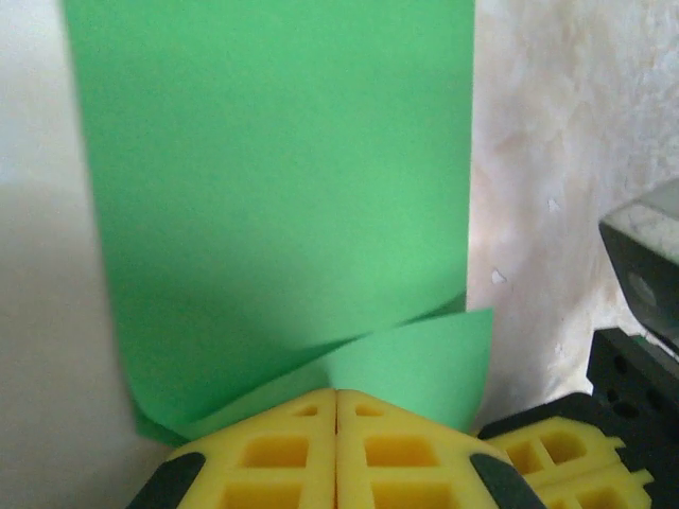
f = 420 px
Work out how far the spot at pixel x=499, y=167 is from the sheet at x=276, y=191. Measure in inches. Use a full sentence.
As the crow flies, the spot at pixel x=499, y=167 to the sheet at x=276, y=191 is 4 inches.
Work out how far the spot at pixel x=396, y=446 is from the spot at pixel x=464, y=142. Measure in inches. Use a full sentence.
As the crow flies, the spot at pixel x=396, y=446 to the spot at pixel x=464, y=142 is 3 inches.
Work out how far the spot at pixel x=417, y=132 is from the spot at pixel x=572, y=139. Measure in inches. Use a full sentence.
As the crow flies, the spot at pixel x=417, y=132 to the spot at pixel x=572, y=139 is 4 inches.
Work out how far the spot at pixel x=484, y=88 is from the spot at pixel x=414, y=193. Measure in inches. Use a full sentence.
As the crow flies, the spot at pixel x=484, y=88 to the spot at pixel x=414, y=193 is 2 inches.
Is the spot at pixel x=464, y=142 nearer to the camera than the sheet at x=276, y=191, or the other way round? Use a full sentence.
Of the sheet at x=276, y=191 and the spot at pixel x=464, y=142, the camera is closer to the sheet at x=276, y=191.
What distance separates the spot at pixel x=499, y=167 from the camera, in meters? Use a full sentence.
From the lens, the spot at pixel x=499, y=167 is about 0.14 meters away.
